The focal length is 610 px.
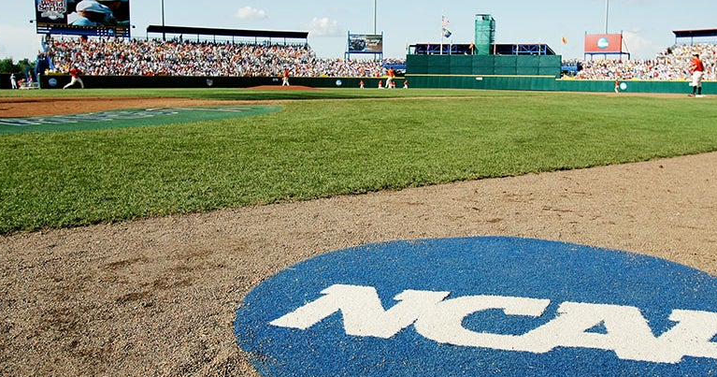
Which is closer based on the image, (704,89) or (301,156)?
(301,156)

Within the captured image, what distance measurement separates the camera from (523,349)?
103 inches

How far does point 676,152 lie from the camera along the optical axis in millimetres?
9468

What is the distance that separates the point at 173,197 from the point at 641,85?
1756 inches

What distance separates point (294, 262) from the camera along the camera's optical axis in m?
4.02

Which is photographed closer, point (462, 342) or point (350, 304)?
point (462, 342)

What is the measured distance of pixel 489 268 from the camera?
3.77 meters

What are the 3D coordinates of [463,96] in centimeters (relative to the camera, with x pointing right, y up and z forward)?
(530, 462, 3053)

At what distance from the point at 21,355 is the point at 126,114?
1365cm

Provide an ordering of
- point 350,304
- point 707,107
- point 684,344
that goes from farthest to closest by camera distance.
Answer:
1. point 707,107
2. point 350,304
3. point 684,344

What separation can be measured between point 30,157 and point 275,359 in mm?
6831

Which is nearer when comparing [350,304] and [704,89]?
[350,304]

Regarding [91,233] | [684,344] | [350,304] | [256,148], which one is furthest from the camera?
[256,148]

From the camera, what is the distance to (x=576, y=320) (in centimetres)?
293

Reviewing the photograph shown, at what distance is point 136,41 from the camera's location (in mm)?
60929

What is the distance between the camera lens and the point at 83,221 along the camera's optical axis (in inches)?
199

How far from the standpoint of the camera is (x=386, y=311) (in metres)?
3.11

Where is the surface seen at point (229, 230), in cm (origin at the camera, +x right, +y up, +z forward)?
(-100, -33, 483)

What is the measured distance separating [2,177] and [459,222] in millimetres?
4993

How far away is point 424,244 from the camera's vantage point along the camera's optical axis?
438 centimetres

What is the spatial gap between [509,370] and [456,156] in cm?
651

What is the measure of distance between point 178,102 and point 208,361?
64.8 ft

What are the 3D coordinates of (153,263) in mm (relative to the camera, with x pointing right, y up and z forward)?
(-1318, -485, 4021)
